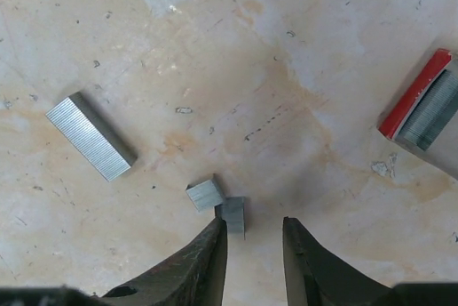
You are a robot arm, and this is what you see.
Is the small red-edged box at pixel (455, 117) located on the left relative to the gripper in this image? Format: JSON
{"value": false}
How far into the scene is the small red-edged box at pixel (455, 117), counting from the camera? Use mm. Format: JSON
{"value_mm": 143}
